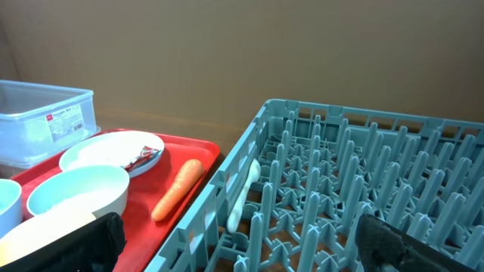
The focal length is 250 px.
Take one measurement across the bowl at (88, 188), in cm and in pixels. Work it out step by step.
True size ~ 12.4 cm
Opposite edges: (32, 191), (127, 191)
Size in pixels = 127 - 32 = 95 px
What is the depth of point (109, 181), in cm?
38.0
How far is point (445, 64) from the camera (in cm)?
47.1
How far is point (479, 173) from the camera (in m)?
0.40
